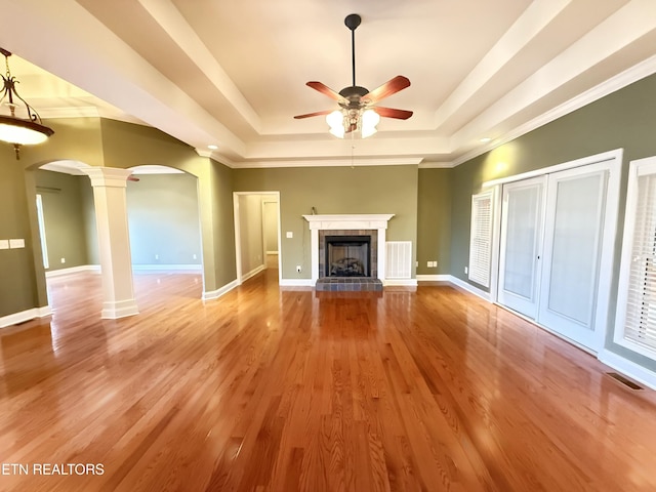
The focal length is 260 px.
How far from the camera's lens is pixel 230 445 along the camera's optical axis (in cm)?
164

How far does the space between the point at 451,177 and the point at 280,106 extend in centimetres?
404

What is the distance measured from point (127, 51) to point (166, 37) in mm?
402

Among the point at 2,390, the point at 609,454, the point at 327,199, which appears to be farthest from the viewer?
the point at 327,199

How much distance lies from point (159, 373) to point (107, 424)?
2.07 feet

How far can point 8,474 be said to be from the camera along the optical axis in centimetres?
146

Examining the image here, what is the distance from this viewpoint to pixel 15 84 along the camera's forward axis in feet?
10.9

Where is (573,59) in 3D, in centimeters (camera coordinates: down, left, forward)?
(-168, -221, 236)

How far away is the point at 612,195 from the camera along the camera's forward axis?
8.29 feet

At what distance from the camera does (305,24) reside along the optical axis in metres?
2.42

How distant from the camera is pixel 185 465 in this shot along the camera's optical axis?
1.50 meters

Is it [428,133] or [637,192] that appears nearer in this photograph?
[637,192]

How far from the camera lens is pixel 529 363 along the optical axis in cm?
259

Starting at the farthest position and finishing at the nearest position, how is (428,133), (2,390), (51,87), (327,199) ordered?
(327,199) > (428,133) > (51,87) > (2,390)

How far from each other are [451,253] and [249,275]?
16.0 ft

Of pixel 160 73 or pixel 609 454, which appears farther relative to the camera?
pixel 160 73

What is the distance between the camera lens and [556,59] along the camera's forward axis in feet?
8.30

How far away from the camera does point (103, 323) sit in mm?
3648

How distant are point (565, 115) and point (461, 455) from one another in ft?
12.0

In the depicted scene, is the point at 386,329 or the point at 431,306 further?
the point at 431,306

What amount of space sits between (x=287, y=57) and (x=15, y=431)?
389cm

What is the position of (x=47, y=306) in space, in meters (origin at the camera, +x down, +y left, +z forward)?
(0.93, 4.28, 4.01)

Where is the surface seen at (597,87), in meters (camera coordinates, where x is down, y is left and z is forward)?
(-1.54, -2.62, 2.55)
